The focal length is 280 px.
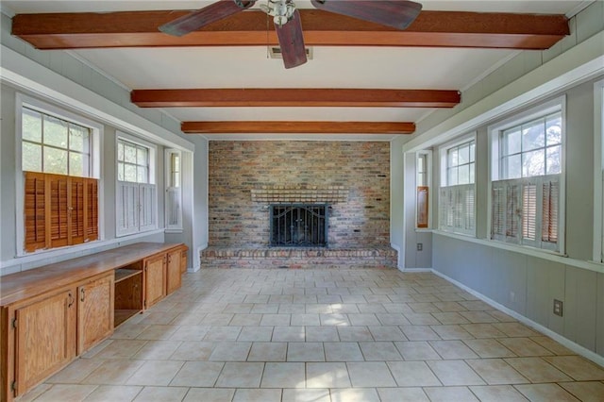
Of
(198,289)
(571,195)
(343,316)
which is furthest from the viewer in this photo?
(198,289)

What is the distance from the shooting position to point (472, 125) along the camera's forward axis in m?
3.70

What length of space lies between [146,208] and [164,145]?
1.28 m

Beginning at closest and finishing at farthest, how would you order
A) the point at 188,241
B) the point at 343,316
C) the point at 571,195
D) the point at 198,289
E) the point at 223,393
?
the point at 223,393 < the point at 571,195 < the point at 343,316 < the point at 198,289 < the point at 188,241

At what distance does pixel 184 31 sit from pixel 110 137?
9.06 ft

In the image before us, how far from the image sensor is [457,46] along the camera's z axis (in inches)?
95.7

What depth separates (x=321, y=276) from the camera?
5336mm

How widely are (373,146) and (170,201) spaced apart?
4.55m

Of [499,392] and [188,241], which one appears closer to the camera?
[499,392]

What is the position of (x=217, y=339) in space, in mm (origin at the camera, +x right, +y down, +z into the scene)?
(-864, 1415, 2889)

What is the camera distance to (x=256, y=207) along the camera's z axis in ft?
21.4

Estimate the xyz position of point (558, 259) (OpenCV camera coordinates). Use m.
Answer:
(2.48, 0.57, 2.73)

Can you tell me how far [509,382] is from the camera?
220 cm

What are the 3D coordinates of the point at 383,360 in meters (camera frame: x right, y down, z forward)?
(0.72, 1.41, 2.49)

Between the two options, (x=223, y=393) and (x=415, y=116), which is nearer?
(x=223, y=393)

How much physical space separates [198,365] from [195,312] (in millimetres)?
1227

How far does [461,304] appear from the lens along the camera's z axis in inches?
151

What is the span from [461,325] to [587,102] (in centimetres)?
247

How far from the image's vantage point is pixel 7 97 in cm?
240

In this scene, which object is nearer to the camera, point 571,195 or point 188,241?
point 571,195

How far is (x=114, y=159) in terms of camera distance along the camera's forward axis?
3.89 m

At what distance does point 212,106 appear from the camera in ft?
12.6

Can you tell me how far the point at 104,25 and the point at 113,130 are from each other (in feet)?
6.36
